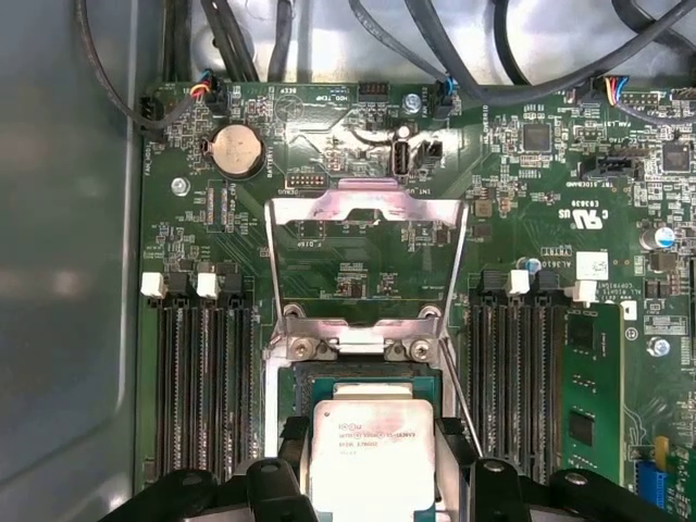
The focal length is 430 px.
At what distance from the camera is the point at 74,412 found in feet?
0.453

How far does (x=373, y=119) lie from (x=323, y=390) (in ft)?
0.359

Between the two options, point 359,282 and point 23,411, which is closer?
point 23,411

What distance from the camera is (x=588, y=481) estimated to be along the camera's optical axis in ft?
0.341

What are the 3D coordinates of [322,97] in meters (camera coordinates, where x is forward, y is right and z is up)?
(0.178, -0.009, 0.069)

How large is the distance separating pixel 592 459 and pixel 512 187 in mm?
105

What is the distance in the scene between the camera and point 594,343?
15.0cm

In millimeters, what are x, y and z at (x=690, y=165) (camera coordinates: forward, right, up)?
(176, 142, 41)

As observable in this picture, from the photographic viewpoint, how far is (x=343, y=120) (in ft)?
0.581

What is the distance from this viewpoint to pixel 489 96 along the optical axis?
163mm

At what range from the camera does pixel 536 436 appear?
16.8 cm

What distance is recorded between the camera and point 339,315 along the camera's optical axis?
0.174m

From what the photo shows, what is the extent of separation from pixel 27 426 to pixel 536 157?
0.648ft

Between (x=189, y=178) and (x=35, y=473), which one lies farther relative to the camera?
(x=189, y=178)

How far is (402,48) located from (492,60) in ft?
0.254

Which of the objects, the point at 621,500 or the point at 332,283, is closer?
the point at 621,500

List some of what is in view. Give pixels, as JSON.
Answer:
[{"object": "cpu cover", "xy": [365, 208]}]

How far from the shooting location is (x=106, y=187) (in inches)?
6.11
